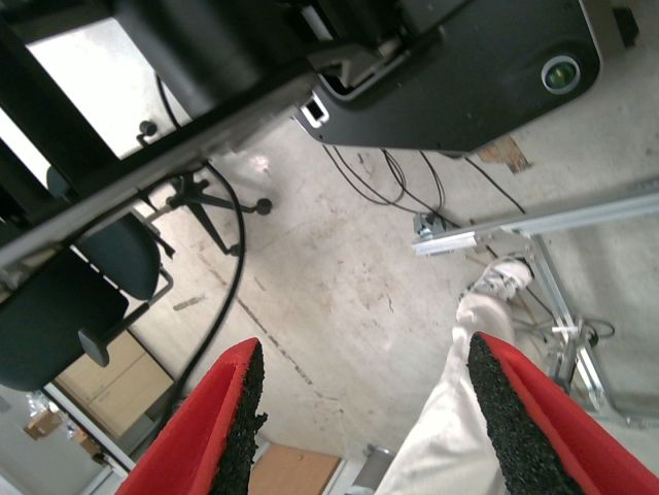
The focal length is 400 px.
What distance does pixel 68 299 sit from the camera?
134.0 centimetres

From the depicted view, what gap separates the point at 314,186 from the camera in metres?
1.467

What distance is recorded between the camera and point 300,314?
2.090 metres

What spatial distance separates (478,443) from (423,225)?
27.98 inches

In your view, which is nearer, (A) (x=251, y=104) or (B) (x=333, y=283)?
(A) (x=251, y=104)

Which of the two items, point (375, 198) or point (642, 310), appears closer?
point (642, 310)

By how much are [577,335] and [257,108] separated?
3.475 ft

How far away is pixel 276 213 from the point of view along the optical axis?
1.690m

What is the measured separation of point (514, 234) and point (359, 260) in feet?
2.185

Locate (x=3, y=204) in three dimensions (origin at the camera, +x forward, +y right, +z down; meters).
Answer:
(0.277, -0.233, -0.035)

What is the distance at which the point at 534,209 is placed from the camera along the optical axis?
1.052 meters

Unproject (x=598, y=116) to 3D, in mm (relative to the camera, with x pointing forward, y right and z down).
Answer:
(849, 576, -299)

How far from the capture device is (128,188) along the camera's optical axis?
253 millimetres

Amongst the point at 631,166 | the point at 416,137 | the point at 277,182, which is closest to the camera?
the point at 416,137

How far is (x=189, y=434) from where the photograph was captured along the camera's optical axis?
68 mm

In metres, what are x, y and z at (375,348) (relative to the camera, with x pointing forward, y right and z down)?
(1.892, 0.204, 0.445)

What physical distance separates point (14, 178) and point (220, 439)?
0.311 metres

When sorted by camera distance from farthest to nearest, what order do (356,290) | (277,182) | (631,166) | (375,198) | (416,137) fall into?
(356,290) → (277,182) → (375,198) → (631,166) → (416,137)

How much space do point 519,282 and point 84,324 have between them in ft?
4.525

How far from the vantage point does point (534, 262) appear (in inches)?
39.84

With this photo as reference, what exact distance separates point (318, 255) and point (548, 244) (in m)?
0.897

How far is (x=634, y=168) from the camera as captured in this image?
2.850 feet

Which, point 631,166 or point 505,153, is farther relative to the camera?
point 505,153
